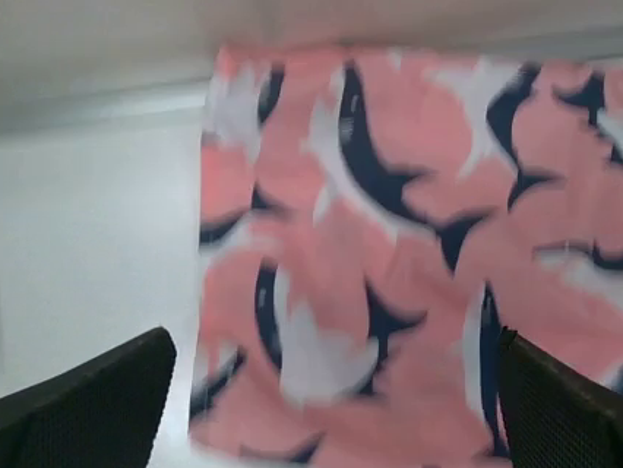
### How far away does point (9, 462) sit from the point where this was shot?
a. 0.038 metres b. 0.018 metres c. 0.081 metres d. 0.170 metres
c

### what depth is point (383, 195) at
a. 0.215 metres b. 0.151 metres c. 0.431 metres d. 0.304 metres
c

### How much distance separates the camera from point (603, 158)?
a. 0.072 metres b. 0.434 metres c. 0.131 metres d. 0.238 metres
b

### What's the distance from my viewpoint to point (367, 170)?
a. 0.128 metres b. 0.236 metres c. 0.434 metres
c

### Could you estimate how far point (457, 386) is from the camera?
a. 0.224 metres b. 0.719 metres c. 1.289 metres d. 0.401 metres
d

